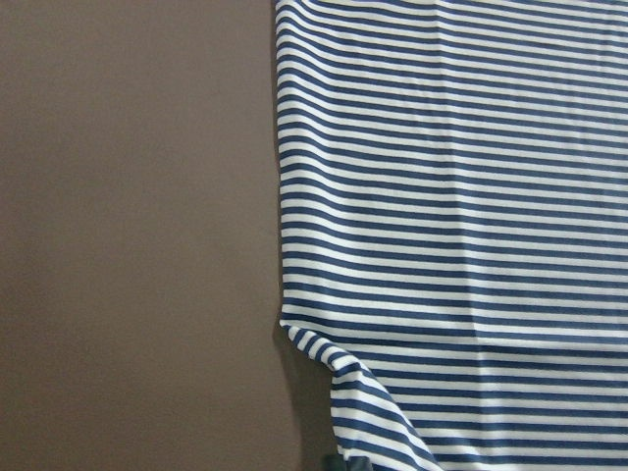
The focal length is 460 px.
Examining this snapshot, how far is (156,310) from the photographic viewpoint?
185mm

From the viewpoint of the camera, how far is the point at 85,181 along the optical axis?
7.59 inches

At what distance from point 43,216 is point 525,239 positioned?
0.21 m

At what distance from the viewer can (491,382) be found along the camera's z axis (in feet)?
0.64

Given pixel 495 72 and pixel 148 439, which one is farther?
pixel 495 72

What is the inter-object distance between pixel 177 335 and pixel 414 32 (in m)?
0.19

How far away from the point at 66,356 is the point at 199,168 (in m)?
0.09

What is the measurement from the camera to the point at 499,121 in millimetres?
227

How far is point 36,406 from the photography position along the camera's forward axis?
17.3 cm

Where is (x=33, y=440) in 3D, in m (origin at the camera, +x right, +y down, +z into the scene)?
(-0.106, 0.076, 0.171)

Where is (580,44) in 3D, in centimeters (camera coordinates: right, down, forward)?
(14.4, -10.5, 24.5)

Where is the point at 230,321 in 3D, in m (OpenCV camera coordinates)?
(-0.035, 0.034, 0.188)

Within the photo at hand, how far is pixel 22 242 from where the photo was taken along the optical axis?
7.27 inches

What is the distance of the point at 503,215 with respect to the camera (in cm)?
21.5

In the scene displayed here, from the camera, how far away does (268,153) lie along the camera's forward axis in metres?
0.20

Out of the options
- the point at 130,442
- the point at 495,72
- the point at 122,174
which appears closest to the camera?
the point at 130,442

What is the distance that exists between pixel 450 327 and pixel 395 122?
10.1 centimetres

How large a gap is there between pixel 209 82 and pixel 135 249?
0.08m

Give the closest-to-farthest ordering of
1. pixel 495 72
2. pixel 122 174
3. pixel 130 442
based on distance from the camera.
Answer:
pixel 130 442 → pixel 122 174 → pixel 495 72

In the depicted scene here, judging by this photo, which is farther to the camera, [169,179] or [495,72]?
[495,72]

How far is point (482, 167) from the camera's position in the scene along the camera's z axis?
21.9cm

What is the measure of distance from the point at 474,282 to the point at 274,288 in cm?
9.0

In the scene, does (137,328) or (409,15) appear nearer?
(137,328)
